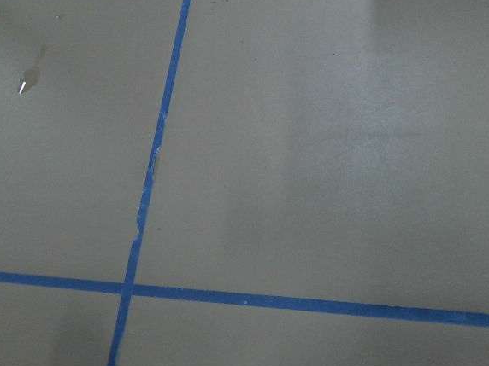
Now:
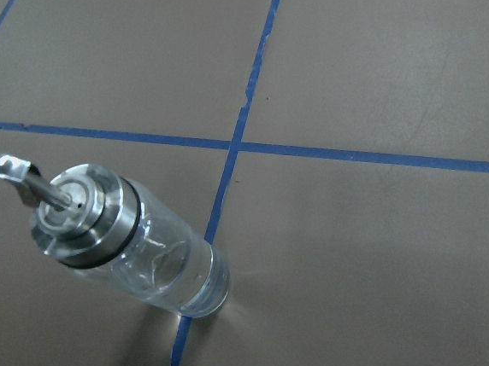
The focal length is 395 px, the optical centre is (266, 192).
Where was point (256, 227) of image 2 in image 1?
out of view
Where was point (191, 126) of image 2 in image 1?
[81, 266]
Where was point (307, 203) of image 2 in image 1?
[203, 361]
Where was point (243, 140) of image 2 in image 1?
[136, 282]
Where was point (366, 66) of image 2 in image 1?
[261, 187]
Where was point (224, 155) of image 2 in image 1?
[116, 302]
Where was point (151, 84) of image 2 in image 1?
[38, 212]
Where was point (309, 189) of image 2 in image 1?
[206, 344]
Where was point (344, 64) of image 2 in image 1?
[238, 184]
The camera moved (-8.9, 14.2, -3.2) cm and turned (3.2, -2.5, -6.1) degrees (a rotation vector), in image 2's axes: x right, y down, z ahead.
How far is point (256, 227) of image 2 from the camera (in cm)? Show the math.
Match in image 1: out of view, so can't triangulate
Estimated depth ~ 35.1 cm
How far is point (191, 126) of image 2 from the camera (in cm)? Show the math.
Match in image 1: (81, 266)
Lens distortion: small
Corrected for the turn = (81, 266) rotated by (-3.2, 2.5, 6.1) degrees = (92, 268)
Shift in y = 268 - 126 = 142 px
Pixels from centre = 268 - 192 = 76 px
Depth = (focal length * move down - pixels from centre * move ahead) / shift = (395 * 14.2 - 76 * (-3.2)) / 142 = (5609 - (-243.2)) / 142 = 5852.2 / 142 = 41.2 cm
